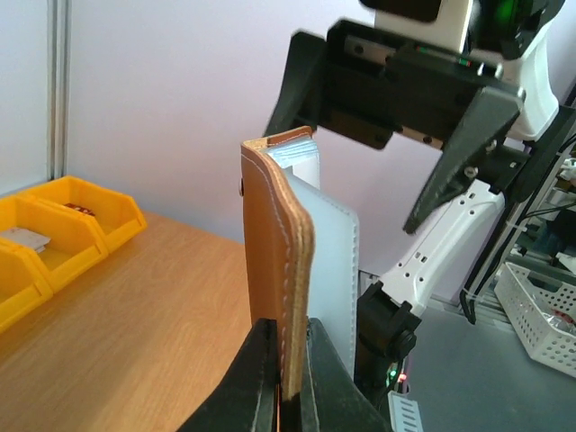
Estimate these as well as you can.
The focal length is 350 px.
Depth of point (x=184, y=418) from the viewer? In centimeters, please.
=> approx. 40.7 centimeters
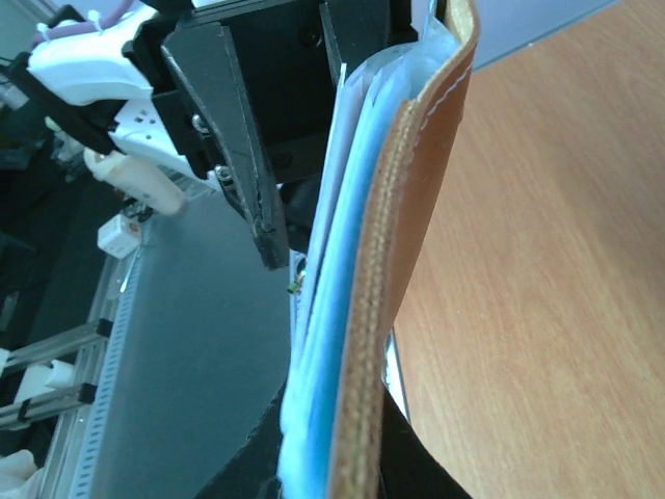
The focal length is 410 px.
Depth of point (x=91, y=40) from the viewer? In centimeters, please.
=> approx. 32.1 centimeters
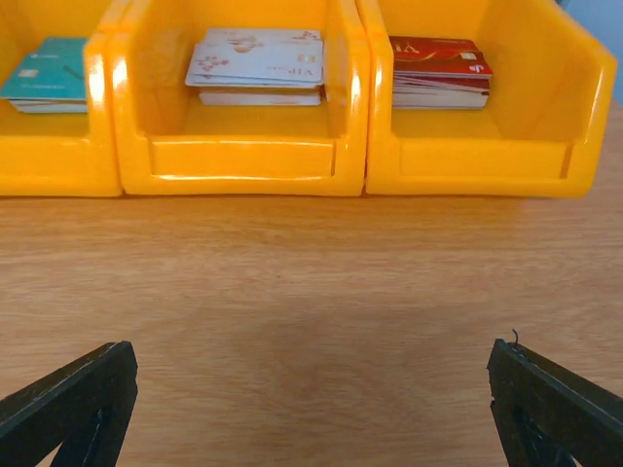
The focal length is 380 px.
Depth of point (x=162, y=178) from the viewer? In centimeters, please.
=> approx. 18.8 centimeters
